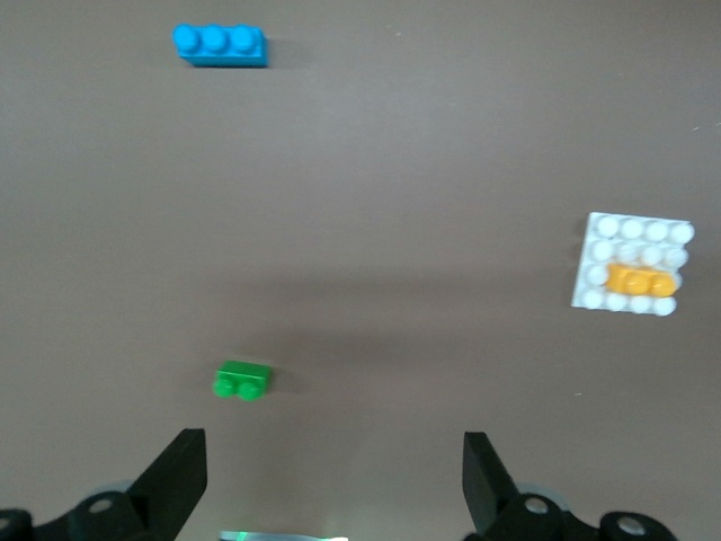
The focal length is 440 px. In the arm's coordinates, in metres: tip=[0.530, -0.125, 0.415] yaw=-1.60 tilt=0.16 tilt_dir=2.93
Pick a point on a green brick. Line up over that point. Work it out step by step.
Green brick: pixel (243, 380)
Spot straight below the gripper: (365, 245)
Error right in the image: about -0.162 m
Error up in the image: about -0.169 m
Image right, in the arm's axes = (cos(yaw), sin(yaw)) = (cos(-1.60), sin(-1.60)) = (-0.029, -1.000)
Image up, in the arm's axes = (-sin(yaw), cos(yaw)) = (1.000, -0.029)
Move = error right * image right + error up * image up = -0.162 * (-0.029, -1.000) + (-0.169) * (1.000, -0.029) = (-0.164, 0.167) m
Goal = tip + move = (0.530, -0.125) + (-0.164, 0.167) = (0.366, 0.042) m
Distance to move = sqrt((-0.164)^2 + 0.167^2) = 0.234 m
Lined up already (within 0.02 m)? 0.234 >= 0.02, so no
